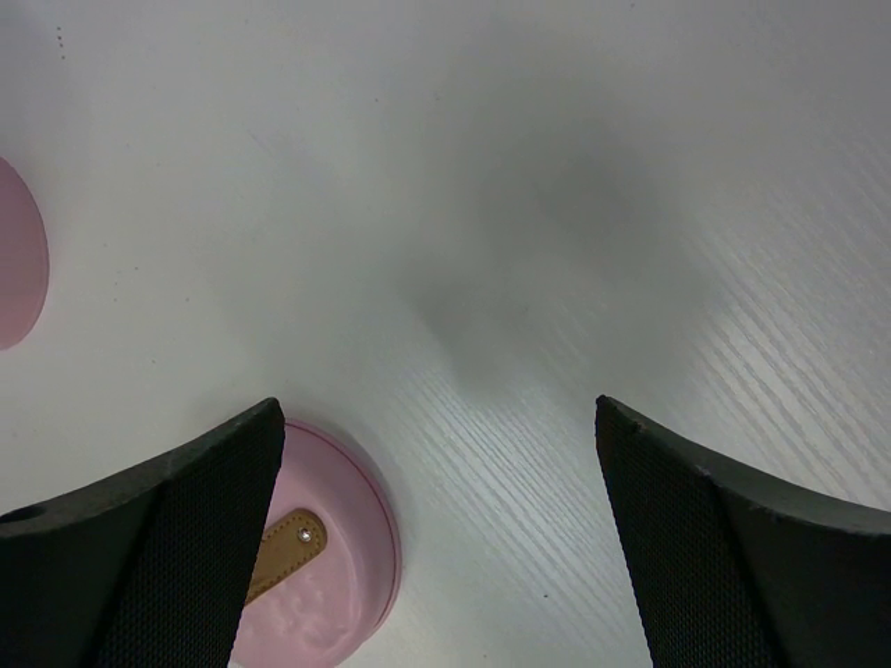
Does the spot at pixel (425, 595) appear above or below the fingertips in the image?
Below
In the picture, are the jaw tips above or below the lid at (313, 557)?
Above
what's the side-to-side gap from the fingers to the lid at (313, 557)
Left by 4.7 centimeters
